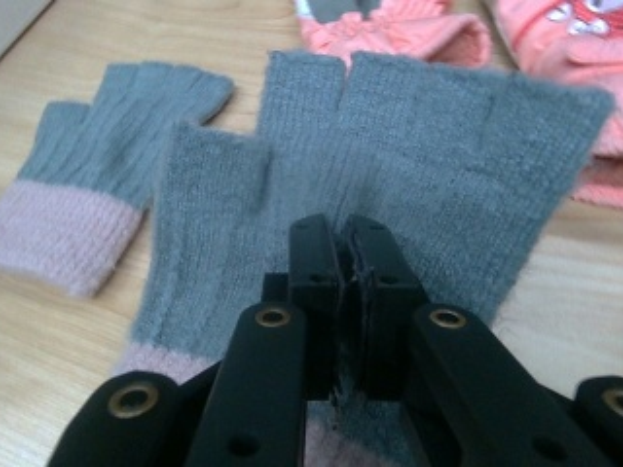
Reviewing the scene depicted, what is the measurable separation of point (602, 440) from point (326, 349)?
0.041 metres

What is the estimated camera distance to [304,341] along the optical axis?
0.066 m

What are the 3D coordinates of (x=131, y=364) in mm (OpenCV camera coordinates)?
(-75, 55, 173)

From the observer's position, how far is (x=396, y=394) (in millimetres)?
76

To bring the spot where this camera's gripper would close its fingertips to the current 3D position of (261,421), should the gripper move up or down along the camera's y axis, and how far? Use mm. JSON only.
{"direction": "down", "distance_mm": 16}

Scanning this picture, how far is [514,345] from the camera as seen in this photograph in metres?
0.185

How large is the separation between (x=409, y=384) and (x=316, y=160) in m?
0.063

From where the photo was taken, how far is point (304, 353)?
6.3 centimetres

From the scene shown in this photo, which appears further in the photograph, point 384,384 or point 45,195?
point 45,195

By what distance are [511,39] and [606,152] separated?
9.8cm

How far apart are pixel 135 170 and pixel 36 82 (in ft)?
0.431

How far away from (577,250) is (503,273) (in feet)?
0.425

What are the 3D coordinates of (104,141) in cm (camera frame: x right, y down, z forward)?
(-11.9, -5.3, 23.7)

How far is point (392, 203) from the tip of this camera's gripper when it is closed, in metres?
0.022

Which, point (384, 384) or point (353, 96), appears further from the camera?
point (353, 96)

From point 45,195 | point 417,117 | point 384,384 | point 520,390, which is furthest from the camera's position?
point 45,195

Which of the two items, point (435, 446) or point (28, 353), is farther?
point (28, 353)

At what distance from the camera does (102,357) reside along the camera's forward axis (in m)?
0.194

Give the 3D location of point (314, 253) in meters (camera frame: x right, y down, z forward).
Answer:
(0.001, 0.004, 0.087)

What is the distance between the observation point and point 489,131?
0.103 meters

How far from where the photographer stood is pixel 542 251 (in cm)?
20.4

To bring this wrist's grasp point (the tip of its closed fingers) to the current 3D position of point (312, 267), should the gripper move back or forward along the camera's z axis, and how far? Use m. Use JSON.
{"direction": "back", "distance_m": 0.030}

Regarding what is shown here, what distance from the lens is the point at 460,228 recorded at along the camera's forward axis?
102 mm

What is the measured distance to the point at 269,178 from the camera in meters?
0.115

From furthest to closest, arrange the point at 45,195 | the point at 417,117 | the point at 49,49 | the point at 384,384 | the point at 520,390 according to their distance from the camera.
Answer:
1. the point at 49,49
2. the point at 45,195
3. the point at 417,117
4. the point at 384,384
5. the point at 520,390

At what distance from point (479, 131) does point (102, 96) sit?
0.798 feet

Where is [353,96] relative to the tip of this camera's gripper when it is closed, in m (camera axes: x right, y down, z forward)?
(0.008, -0.044, 0.005)
